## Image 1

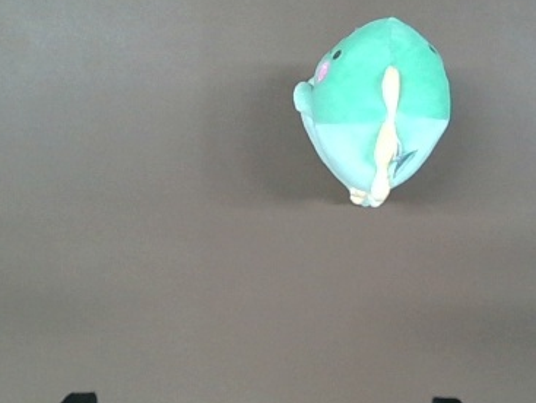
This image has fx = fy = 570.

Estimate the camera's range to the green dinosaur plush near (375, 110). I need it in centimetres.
Roughly 38.3cm
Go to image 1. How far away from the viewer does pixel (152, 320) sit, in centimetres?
Roughly 61.9cm
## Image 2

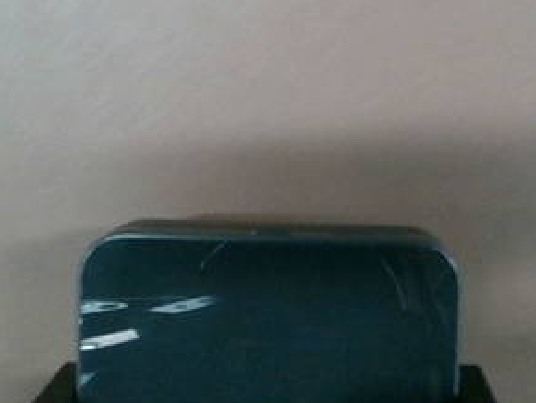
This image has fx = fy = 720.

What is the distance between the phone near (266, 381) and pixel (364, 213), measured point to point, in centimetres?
Roughly 5.3cm
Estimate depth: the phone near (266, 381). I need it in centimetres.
Roughly 14.0cm
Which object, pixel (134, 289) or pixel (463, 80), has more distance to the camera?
Pixel (463, 80)
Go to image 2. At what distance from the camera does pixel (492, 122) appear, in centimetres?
Roughly 17.3cm
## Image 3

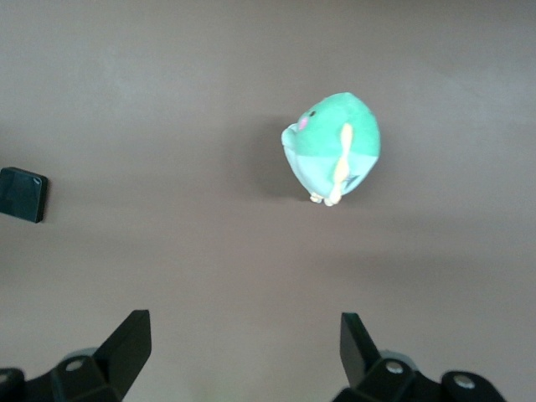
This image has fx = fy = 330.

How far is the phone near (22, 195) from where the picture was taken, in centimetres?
Roughly 55.6cm
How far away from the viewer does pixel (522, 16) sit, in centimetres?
Roughly 49.5cm
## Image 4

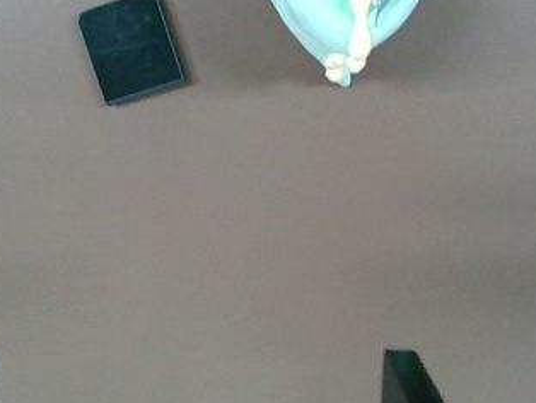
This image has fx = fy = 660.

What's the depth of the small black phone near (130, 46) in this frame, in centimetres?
Roughly 55.3cm
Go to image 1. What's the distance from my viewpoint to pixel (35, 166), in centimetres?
Roughly 60.2cm
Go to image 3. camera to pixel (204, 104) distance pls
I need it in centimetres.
Roughly 53.3cm
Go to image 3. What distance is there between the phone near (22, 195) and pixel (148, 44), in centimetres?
Roughly 33.9cm
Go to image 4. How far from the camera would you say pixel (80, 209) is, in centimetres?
Roughly 60.0cm
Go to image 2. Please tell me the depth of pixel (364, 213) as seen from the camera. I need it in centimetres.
Roughly 17.6cm
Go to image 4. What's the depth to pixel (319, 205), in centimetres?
Roughly 59.1cm
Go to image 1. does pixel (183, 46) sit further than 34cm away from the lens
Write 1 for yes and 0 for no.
1
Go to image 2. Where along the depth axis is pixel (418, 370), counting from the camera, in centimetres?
Roughly 13.8cm
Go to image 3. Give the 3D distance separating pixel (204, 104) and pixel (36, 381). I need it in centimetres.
Roughly 48.3cm
